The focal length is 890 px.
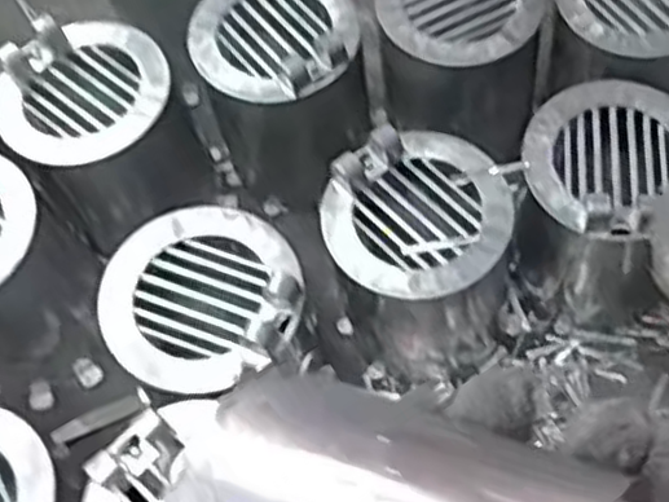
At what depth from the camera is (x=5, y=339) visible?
0.461 m

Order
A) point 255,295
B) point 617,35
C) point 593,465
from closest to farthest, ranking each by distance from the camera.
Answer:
point 593,465 → point 255,295 → point 617,35

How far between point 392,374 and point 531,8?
208 mm

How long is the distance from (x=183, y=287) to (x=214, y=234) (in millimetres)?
29

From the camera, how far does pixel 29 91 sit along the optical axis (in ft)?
1.544

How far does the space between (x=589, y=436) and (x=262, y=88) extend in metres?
0.274

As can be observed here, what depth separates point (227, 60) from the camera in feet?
1.525

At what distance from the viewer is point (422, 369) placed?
47.9cm

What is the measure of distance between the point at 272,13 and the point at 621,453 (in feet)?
1.064

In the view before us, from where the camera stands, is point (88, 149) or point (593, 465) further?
point (88, 149)

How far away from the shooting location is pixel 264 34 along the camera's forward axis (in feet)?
1.537

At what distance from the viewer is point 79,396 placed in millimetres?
508

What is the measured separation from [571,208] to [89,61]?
0.256 m

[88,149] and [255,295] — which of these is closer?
[255,295]

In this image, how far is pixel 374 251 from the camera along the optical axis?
1.331ft

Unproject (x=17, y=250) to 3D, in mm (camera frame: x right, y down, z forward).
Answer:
(-145, 0, 432)

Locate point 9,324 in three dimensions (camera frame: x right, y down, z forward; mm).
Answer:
(-157, 36, 458)

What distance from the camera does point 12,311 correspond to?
455mm

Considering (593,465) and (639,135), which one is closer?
(593,465)

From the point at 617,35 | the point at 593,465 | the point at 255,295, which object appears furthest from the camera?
the point at 617,35

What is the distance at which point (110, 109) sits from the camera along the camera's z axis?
461 mm

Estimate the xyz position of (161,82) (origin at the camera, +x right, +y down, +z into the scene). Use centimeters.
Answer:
(-8.6, -8.5, 46.4)

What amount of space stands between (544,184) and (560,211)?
0.015 meters
